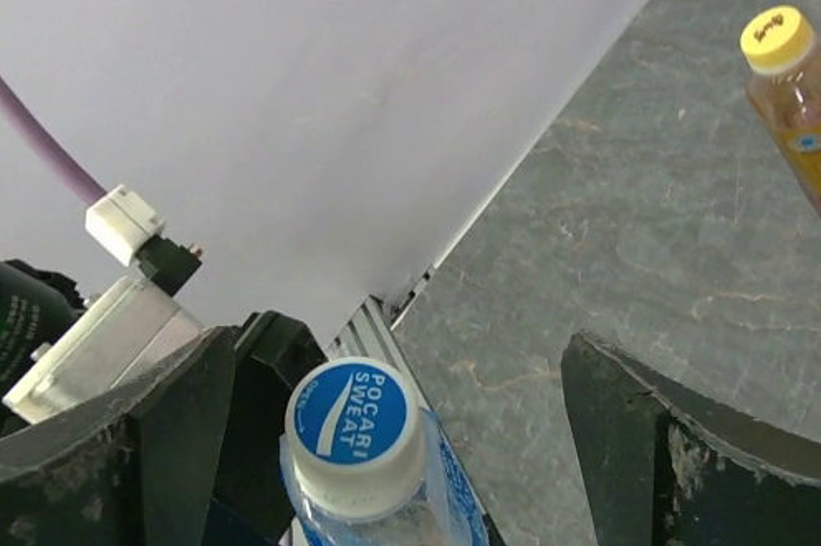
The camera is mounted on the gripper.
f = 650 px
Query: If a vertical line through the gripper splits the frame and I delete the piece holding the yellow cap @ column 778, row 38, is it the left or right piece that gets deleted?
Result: right
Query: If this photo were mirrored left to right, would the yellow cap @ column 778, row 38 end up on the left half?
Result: yes
